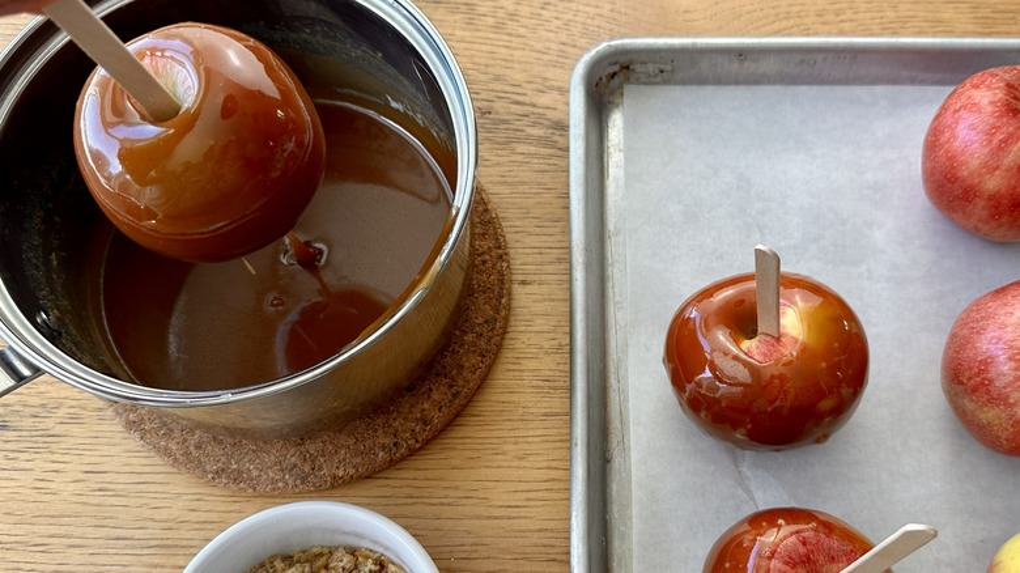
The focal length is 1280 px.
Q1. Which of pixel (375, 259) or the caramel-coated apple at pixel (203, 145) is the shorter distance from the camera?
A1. The caramel-coated apple at pixel (203, 145)

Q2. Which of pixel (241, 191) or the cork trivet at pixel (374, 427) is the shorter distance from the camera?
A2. Pixel (241, 191)

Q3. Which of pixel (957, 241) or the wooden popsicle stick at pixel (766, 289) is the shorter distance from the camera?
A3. The wooden popsicle stick at pixel (766, 289)

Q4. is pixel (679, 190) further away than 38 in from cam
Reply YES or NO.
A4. NO

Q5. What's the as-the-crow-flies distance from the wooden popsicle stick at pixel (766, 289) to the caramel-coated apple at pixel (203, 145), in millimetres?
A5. 209 mm

